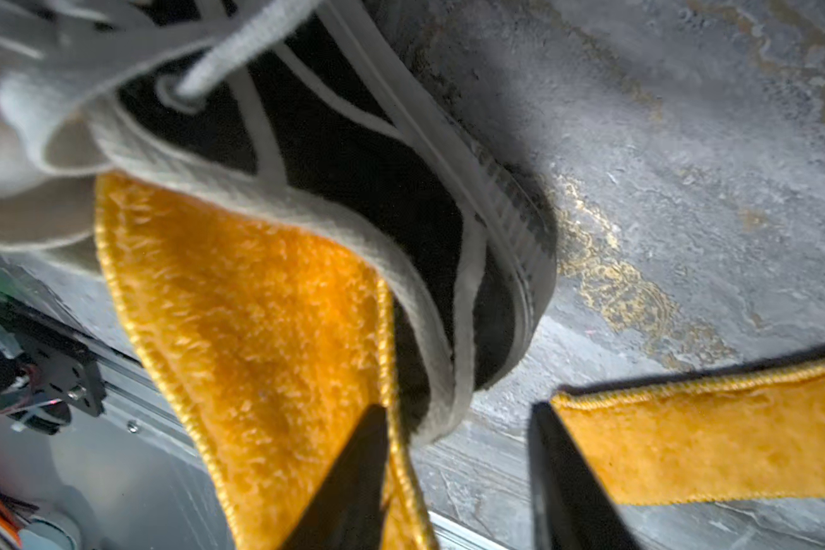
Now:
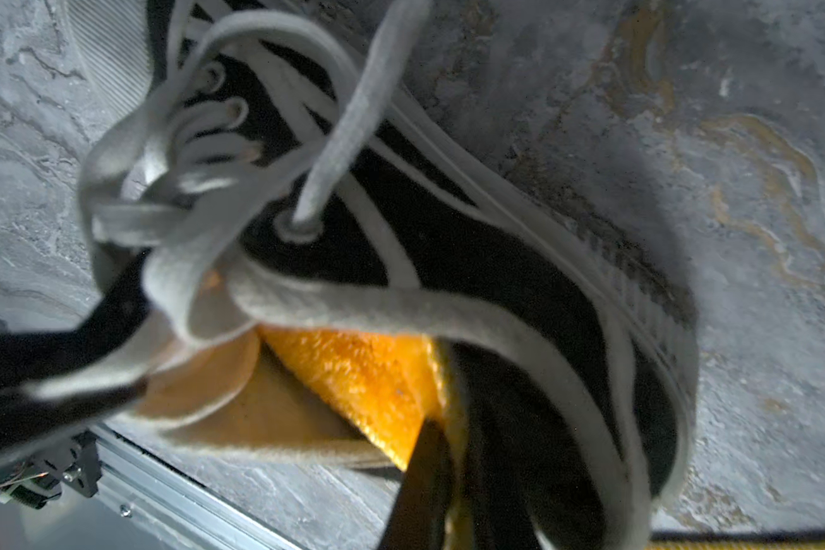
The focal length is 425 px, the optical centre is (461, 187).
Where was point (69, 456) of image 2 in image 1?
[72, 376]
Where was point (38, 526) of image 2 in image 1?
[61, 458]
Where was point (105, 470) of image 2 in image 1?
[109, 389]
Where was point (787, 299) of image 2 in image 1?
[766, 92]
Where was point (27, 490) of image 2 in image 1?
[41, 419]
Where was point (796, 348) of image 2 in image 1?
[776, 149]
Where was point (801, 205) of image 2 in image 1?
out of view
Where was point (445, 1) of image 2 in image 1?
out of view
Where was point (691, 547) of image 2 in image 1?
on the gripper
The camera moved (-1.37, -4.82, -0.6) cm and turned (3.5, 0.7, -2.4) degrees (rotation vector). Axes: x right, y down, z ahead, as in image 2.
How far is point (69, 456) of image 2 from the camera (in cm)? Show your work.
Match in image 1: (72, 376)
Lens distortion: small, but non-square pixels can throw off triangulation
Estimated depth ≈ 32.3 cm
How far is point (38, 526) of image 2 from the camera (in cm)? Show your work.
Match in image 1: (61, 458)
Lens distortion: small, but non-square pixels can throw off triangulation
Estimated depth ≈ 41.1 cm
